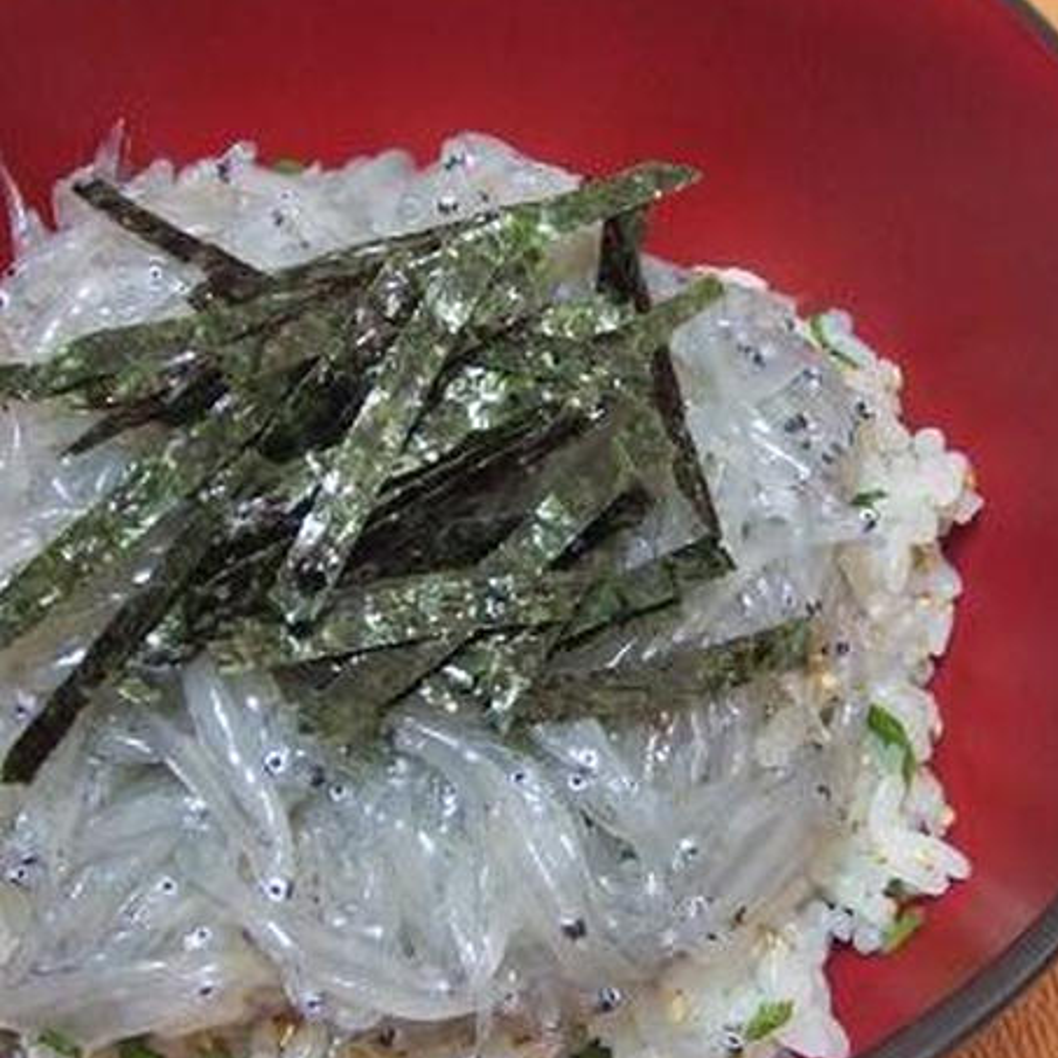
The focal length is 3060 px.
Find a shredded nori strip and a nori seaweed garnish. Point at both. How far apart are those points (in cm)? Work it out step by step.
Shredded nori strip: at (393, 412), depth ~ 32.6 cm
Nori seaweed garnish: at (171, 239), depth ~ 35.8 cm
Offset in the image plane ~ 3.6 cm
Depth offset = 35.8 - 32.6 = 3.2 cm
Total distance = sqrt(offset in the image plane**2 + depth offset**2) = sqrt(3.6**2 + 3.2**2) = 4.8 cm
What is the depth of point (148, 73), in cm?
38.9
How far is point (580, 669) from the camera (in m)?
0.33
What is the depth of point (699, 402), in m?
0.36
